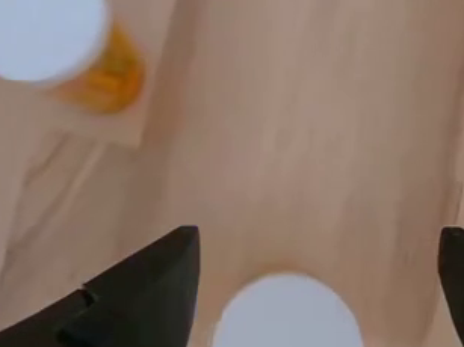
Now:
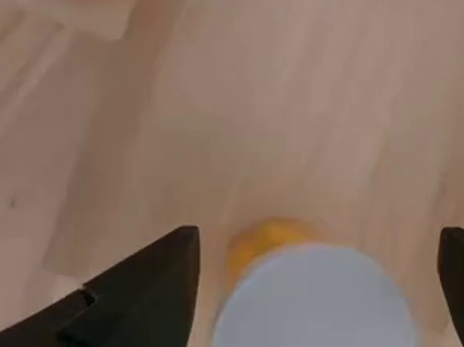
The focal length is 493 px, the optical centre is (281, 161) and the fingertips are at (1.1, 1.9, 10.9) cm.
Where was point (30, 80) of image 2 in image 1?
[78, 183]
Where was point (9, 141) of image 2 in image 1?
[67, 229]
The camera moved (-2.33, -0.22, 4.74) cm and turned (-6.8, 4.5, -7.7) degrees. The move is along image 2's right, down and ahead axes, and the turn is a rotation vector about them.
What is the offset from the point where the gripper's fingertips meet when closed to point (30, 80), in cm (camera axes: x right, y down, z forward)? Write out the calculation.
Same point in image 1: (78, 183)
Lens distortion: small
Without the rotation = (78, 183) rotated by (6.8, -4.5, 7.7) degrees = (33, 93)
Shift in y = 93 - 80 = 13 px
Pixels from centre = 93 - 161 = -68 px
Depth = (focal length * move down - pixels from centre * move ahead) / shift = (493 * (-0.22) - (-68) * 4.74) / 13 = (-108.46 - (-322.32)) / 13 = 213.86 / 13 = 16.5 cm
Right of the camera = (x - centre x) * depth / focal length = (30 - 281) * 16.5 / 493 = -8.4 cm
Down from the camera = (y - centre y) * depth / focal length = (80 - 161) * 16.5 / 493 = -2.7 cm
Offset = (right, down, depth) - fingertips = (-8.4, -2.7, 16.5) - (1.1, 1.9, 10.9) = (-9.5, -4.6, 5.6) cm
Would closing now pinch that exact spot? no
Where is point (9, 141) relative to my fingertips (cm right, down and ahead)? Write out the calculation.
Same point in image 1: (67, 229)
Lens distortion: small
Without the rotation = (67, 229) rotated by (6.8, -4.5, 7.7) degrees = (17, 139)
Shift in x = 17 - 9 = 8 px, too small to triangulate
Estimated depth: about 15.5 cm
Right of the camera = (x - centre x) * depth / focal length = (9 - 281) * 15.5 / 493 = -8.6 cm
Down from the camera = (y - centre y) * depth / focal length = (141 - 161) * 15.5 / 493 = -0.6 cm
Offset = (right, down, depth) - fingertips = (-8.6, -0.6, 15.5) - (1.1, 1.9, 10.9) = (-9.7, -2.5, 4.6) cm
Would closing now pinch that exact spot? no
